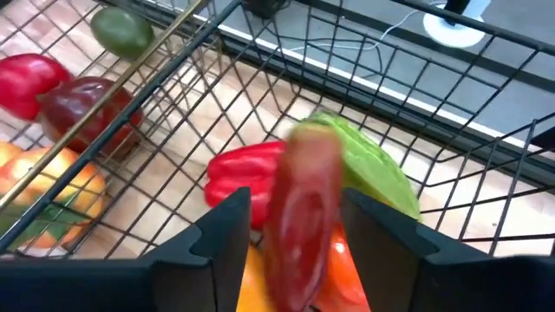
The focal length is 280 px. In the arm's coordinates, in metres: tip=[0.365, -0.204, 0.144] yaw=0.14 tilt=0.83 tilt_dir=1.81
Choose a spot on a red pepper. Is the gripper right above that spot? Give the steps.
Red pepper: at (31, 73)
Going straight down, the gripper lands at: (307, 254)
Gap right in the image ≈ -0.249 m
Gap up in the image ≈ 0.153 m
Image right, in the arm's axes = (cos(yaw), sin(yaw)) = (cos(0.14), sin(0.14)) = (0.990, 0.140)
Image up, in the arm's axes = (-sin(yaw), cos(yaw)) = (-0.140, 0.990)
Move = gap right × image right + gap up × image up = -0.249 × (0.990, 0.140) + 0.153 × (-0.140, 0.990) = (-0.268, 0.117) m
Target = tip + move = (0.365, -0.204) + (-0.268, 0.117) = (0.097, -0.087) m
Distance to move = √((-0.268)² + 0.117²) = 0.292 m
Lined up (within 0.02 m)? 0.292 ≥ 0.02, so no
